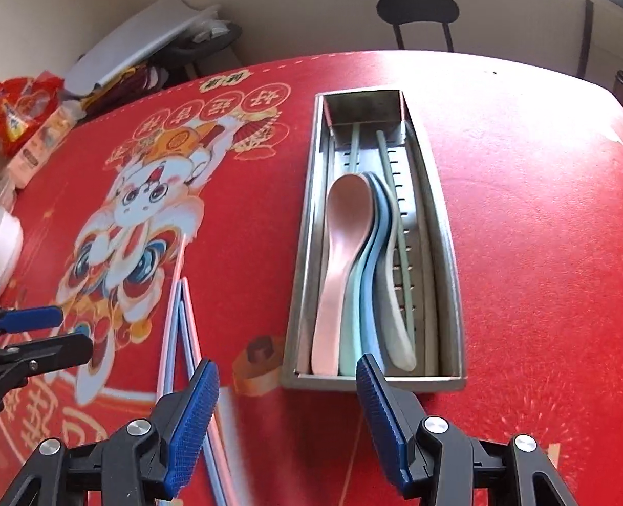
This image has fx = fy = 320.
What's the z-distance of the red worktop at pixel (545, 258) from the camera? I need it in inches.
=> 7.8 inches
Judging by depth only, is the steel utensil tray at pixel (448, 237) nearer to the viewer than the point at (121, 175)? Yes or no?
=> Yes
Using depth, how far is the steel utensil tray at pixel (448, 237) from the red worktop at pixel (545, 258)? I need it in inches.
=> 4.0 inches
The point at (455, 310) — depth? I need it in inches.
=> 6.1 inches
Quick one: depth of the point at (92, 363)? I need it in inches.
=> 9.1 inches
